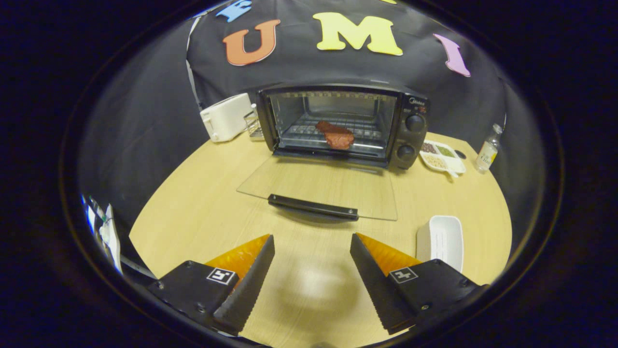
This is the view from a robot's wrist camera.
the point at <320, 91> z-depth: 24.6 cm
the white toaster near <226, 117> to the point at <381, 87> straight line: 49.7 cm
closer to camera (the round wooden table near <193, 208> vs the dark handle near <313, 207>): the dark handle
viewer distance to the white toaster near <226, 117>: 45.2 cm
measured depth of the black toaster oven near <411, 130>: 23.8 cm
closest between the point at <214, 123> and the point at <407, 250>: the point at <407, 250>
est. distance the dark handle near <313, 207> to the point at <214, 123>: 49.6 cm
